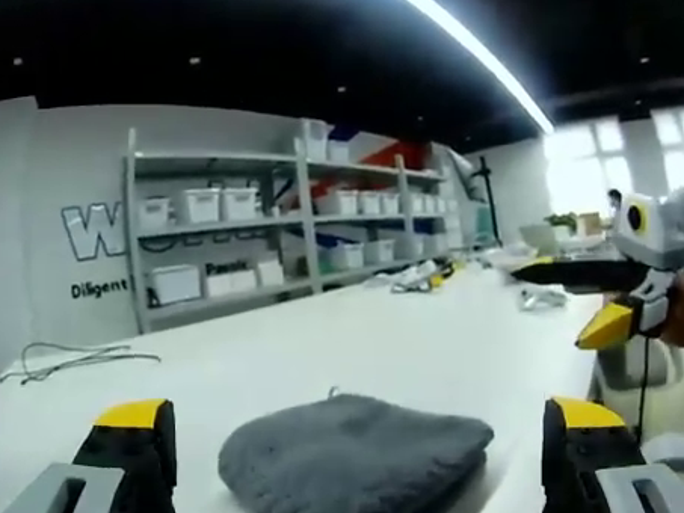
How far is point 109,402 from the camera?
16.50 inches

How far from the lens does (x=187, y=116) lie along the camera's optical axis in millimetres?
2732

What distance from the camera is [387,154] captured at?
4.583m

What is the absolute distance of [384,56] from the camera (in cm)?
276.7

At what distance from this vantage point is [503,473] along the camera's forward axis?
0.693 ft

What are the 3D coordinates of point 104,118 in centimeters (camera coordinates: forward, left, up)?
(213.0, 215.3, 125.2)

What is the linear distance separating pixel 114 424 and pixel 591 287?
1.251 feet

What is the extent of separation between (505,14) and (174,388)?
3568mm

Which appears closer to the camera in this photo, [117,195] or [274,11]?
[274,11]

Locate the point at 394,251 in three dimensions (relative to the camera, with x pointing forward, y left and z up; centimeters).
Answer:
(386.6, -63.6, 6.5)

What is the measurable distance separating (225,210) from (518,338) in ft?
7.264

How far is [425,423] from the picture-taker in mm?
247

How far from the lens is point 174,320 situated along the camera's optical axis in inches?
96.17

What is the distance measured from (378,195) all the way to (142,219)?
2377 millimetres

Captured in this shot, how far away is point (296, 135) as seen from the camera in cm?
296.9

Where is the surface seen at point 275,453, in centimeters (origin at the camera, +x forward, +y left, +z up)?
(21.2, 5.3, -15.1)

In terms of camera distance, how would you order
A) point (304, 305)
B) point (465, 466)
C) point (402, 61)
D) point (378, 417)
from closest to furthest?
point (465, 466), point (378, 417), point (304, 305), point (402, 61)

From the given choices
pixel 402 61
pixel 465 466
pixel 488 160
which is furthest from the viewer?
pixel 488 160

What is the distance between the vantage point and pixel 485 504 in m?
0.179

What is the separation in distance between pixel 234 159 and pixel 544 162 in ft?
16.424

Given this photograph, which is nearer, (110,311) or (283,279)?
(110,311)

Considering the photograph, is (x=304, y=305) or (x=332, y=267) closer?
(x=304, y=305)

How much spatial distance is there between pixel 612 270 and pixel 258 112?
12.004ft
